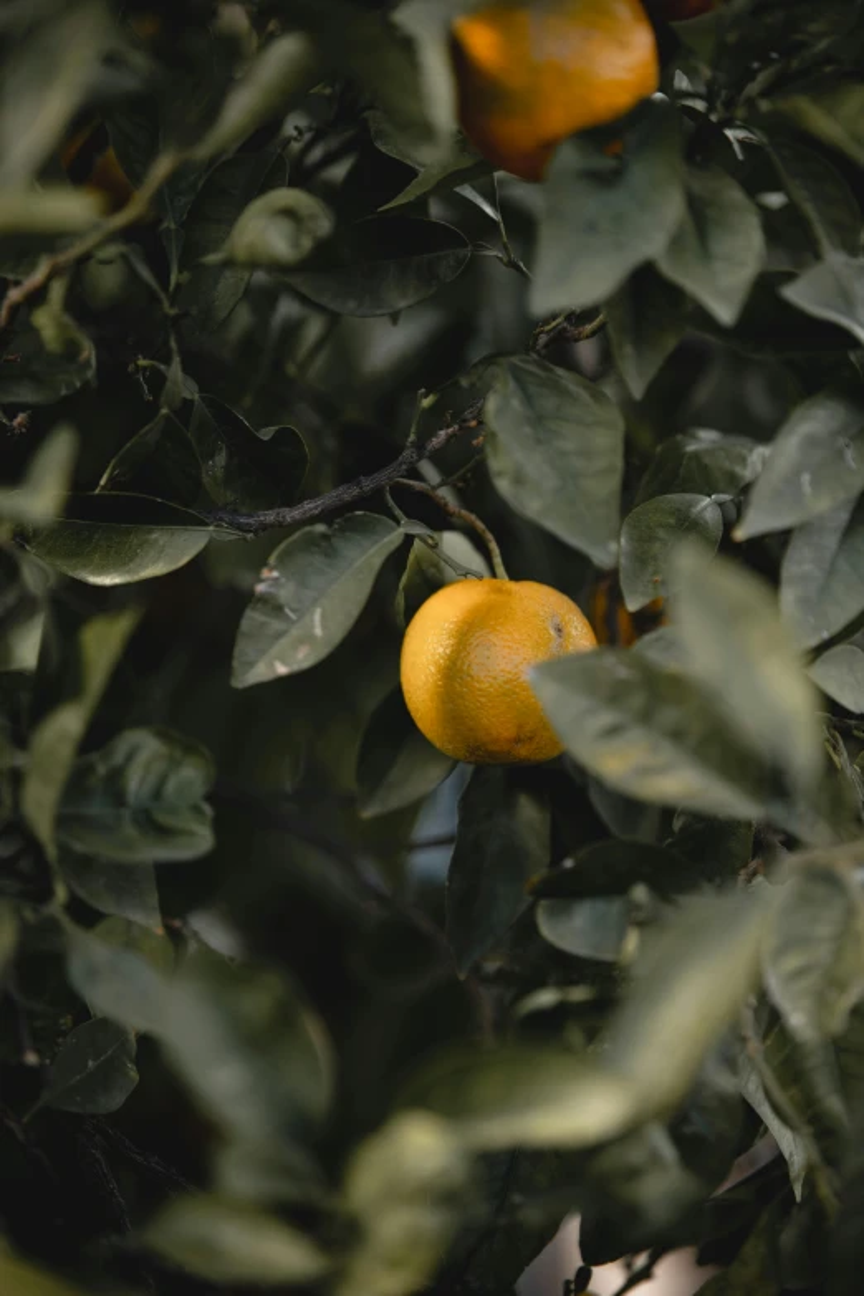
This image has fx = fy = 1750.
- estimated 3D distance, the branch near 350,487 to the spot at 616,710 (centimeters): 18
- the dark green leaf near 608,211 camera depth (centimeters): 55
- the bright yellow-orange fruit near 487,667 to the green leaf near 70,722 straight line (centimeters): 17
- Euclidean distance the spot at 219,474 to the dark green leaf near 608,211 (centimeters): 20
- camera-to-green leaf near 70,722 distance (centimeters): 53
